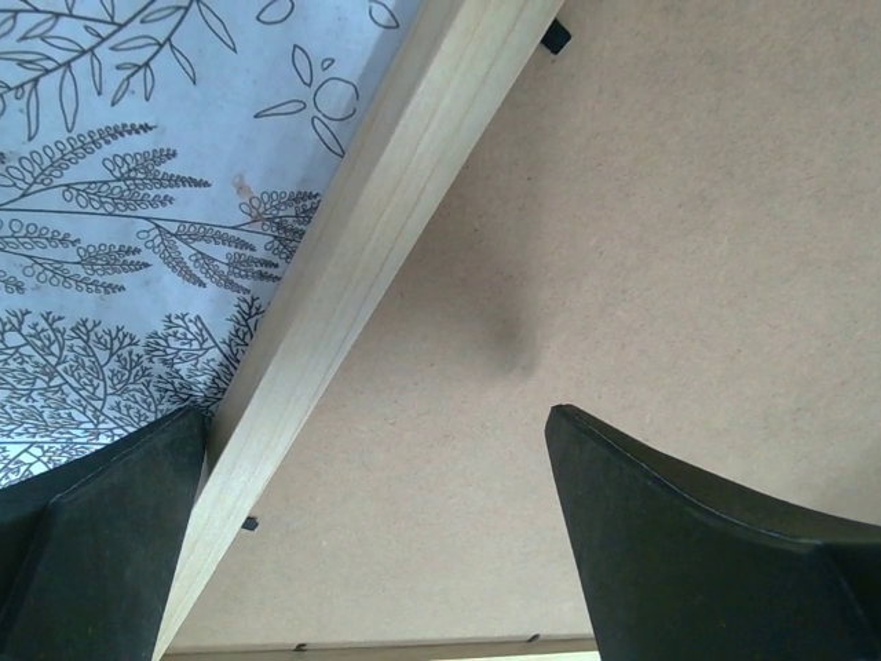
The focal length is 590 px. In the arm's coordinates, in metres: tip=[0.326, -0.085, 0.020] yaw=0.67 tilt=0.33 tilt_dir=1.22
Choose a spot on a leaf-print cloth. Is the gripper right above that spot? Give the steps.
Leaf-print cloth: at (73, 152)
Spot straight below the gripper: (367, 382)
Gap right in the picture ≈ -0.051 m
Gap up in the picture ≈ 0.069 m
Picture right, in the arm's axes = (cos(yaw), sin(yaw)) = (cos(0.67), sin(0.67)) = (0.784, 0.621)
Picture up, in the arm's axes = (-sin(yaw), cos(yaw)) = (-0.621, 0.784)
Move = gap right × picture right + gap up × picture up = -0.051 × (0.784, 0.621) + 0.069 × (-0.621, 0.784) = (-0.083, 0.022) m
New position = tip + move = (0.326, -0.085) + (-0.083, 0.022) = (0.243, -0.063) m
Length of the move = √((-0.083)² + 0.022²) = 0.086 m
Lined up (within 0.02 m)? 0.086 ≥ 0.02, so no
